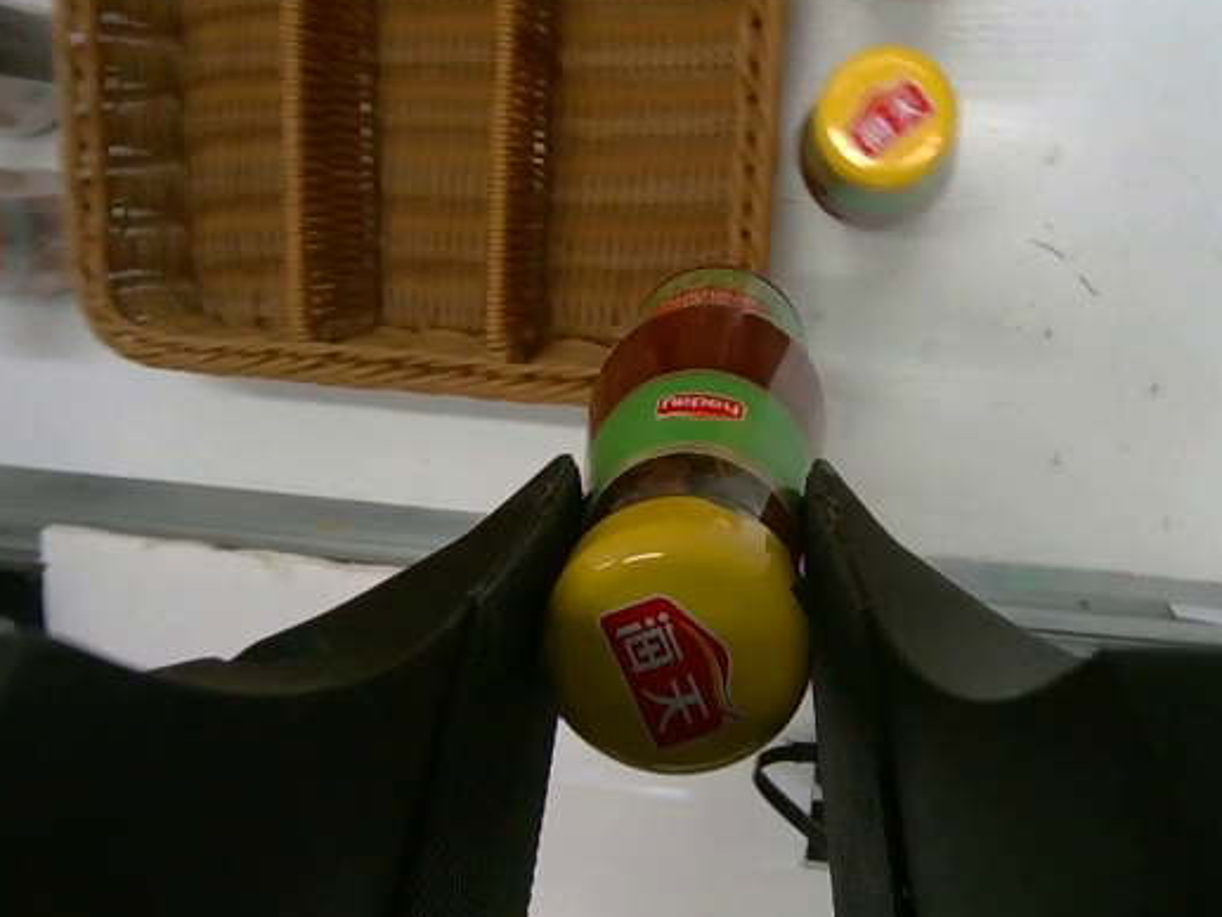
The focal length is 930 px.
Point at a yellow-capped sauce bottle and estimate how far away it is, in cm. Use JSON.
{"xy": [882, 126], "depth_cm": 21.3}
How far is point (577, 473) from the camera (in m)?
0.138
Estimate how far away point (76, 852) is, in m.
0.038
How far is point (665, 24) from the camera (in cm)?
39.3
